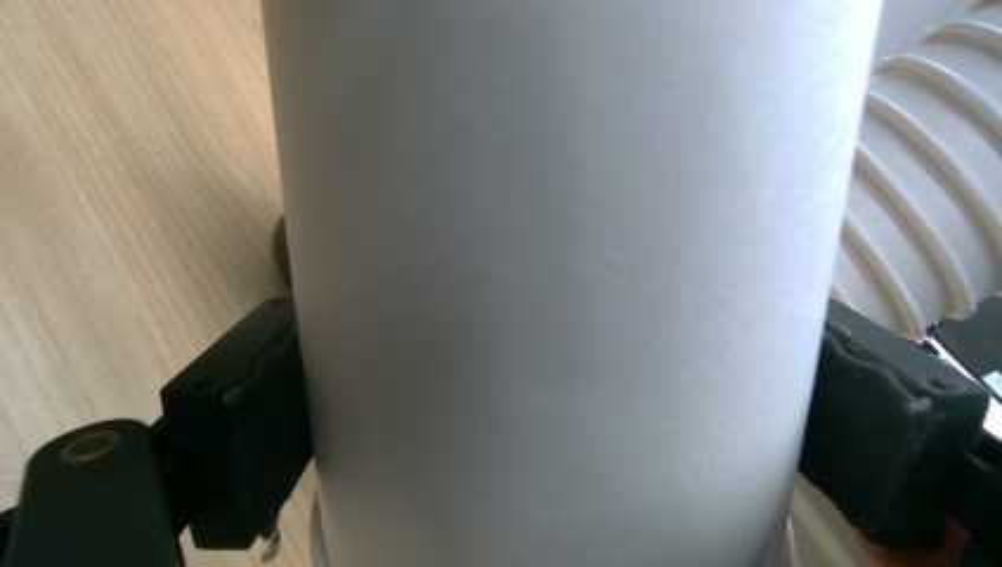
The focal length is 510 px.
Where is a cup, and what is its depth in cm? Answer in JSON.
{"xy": [568, 237], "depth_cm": 4.7}
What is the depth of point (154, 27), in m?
0.265
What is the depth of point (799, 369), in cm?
6.1
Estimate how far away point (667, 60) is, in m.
0.042
